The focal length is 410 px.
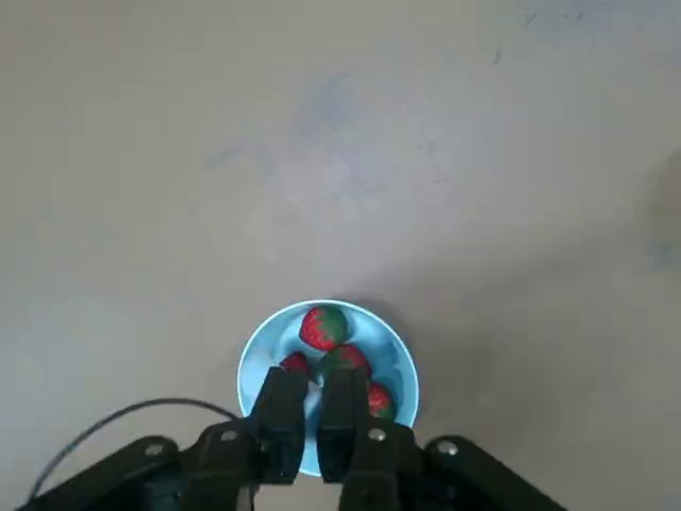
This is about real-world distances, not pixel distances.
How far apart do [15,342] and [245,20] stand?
1.068 ft

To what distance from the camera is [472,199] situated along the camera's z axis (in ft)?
0.97

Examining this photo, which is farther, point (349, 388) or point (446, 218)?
point (446, 218)

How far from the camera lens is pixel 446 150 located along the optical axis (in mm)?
297

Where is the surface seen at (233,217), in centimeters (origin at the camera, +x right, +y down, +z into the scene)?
(-8.5, -3.3, 31.8)

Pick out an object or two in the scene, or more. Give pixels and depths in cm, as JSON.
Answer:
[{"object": "blue bowl", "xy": [261, 352], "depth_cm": 29.0}]

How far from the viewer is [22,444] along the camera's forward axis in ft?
1.15

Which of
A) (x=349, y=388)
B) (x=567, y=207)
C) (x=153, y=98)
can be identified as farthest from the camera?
(x=153, y=98)

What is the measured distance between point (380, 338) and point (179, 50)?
26.8 centimetres

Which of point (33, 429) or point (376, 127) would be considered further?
point (33, 429)

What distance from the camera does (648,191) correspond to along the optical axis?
28.2 centimetres

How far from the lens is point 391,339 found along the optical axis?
277 millimetres

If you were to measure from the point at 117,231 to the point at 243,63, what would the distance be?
166 millimetres

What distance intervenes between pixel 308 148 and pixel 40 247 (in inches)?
9.38

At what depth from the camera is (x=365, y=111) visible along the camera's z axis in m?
0.30

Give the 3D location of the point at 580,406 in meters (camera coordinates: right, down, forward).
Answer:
(0.171, 0.106, 0.295)

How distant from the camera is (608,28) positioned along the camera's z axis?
28.1 cm

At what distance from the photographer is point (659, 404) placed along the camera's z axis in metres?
0.29
